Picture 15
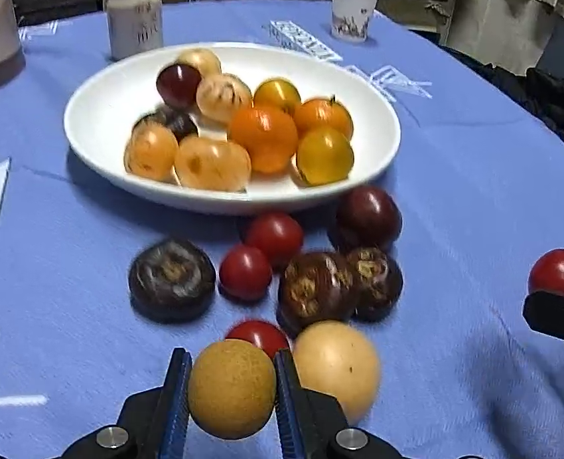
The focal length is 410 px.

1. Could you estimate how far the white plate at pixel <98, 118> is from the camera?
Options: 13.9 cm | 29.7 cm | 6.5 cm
29.7 cm
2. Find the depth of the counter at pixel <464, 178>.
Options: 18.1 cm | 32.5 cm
32.5 cm
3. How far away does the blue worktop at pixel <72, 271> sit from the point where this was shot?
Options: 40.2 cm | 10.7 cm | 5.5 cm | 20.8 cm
20.8 cm
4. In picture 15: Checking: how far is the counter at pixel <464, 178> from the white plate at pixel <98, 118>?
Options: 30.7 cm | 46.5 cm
30.7 cm
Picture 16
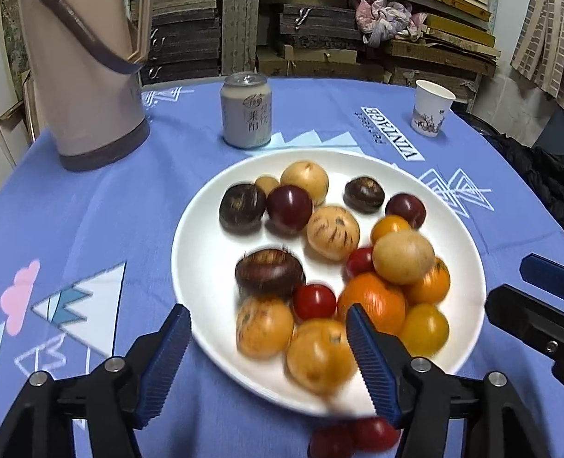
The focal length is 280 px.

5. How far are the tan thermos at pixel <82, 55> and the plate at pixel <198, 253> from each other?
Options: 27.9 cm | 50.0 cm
27.9 cm
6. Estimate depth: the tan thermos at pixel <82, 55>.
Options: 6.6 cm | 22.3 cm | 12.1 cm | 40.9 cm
22.3 cm
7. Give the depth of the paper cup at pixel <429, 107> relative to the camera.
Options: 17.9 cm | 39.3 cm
39.3 cm
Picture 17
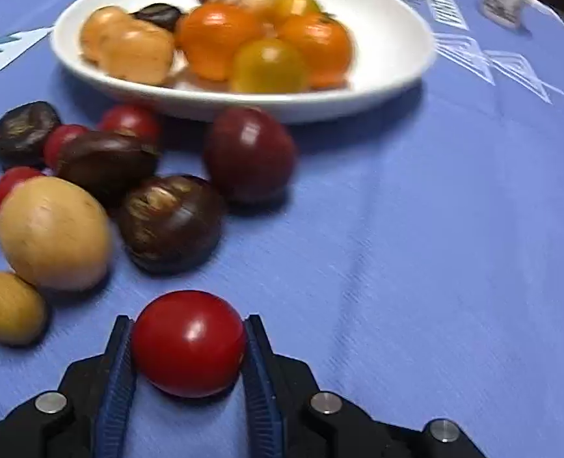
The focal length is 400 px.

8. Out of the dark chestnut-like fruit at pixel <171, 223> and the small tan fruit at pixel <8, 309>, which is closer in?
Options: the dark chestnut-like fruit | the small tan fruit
the small tan fruit
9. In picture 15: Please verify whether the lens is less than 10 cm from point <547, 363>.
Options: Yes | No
No
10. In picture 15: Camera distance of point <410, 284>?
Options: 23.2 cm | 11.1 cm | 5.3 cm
23.2 cm
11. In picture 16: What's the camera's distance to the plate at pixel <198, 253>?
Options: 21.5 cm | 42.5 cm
21.5 cm
